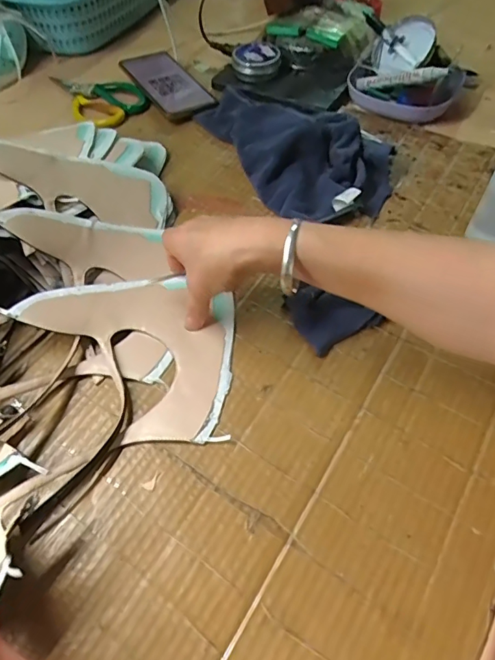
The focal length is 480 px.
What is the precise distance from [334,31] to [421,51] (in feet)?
0.422

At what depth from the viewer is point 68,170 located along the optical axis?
0.487 meters

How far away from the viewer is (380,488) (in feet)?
1.188

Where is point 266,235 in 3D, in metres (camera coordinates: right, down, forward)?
(0.014, -0.068, 0.346)

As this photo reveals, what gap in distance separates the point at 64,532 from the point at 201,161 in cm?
44.0

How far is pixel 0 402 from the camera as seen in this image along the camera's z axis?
39.2 centimetres

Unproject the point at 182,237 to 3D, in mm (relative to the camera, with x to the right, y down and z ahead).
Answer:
(-53, -76, 394)

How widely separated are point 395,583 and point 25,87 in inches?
30.76

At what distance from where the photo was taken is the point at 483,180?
22.09 inches

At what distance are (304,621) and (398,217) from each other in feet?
1.321

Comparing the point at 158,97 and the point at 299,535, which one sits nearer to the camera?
the point at 299,535

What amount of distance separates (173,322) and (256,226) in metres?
0.140

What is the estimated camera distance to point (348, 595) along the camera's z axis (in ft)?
1.056

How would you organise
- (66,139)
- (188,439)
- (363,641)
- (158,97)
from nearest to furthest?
(363,641), (188,439), (66,139), (158,97)

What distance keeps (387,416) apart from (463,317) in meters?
0.122

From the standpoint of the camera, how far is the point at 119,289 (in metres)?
0.461

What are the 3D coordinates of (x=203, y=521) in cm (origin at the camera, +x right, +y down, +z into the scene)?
(-3.2, 14.0, 35.1)

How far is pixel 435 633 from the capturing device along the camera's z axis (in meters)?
0.306

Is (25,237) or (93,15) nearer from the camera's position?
(25,237)

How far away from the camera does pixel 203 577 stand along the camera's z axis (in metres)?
0.330

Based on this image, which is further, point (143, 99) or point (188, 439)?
point (143, 99)

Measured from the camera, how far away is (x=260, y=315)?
461 mm

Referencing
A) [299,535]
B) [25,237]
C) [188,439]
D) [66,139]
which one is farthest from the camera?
[66,139]
